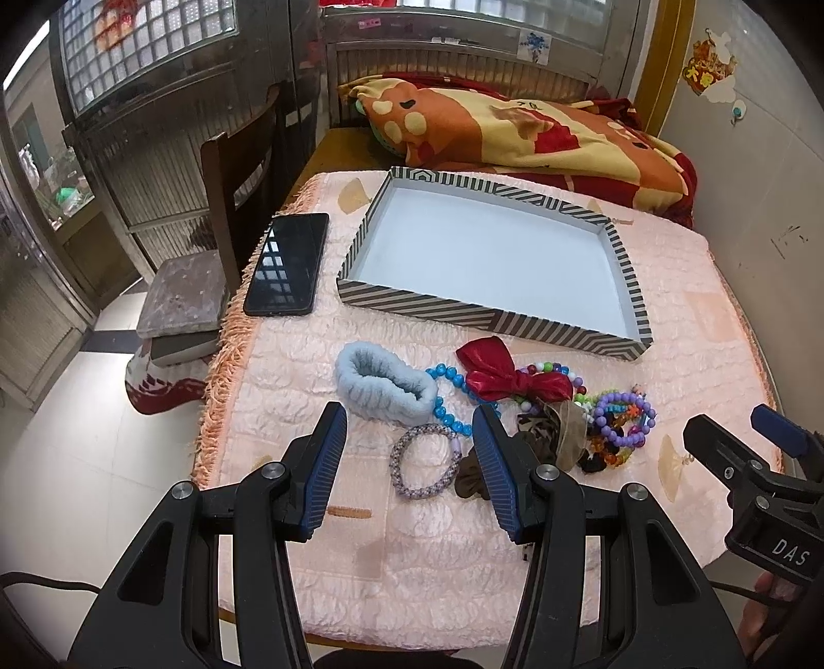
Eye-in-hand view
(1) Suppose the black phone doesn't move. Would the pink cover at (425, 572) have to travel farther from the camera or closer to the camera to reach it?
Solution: Farther
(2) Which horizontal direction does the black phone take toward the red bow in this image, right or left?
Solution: Right
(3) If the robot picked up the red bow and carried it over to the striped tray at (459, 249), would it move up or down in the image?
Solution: Up
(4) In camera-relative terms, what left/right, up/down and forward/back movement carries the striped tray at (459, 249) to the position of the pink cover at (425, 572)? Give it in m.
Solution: Left: 0.047 meters; down: 0.271 meters; back: 0.173 meters
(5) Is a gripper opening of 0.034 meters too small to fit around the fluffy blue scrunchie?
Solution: Yes
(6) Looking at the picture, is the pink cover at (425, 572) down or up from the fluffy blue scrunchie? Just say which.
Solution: Down
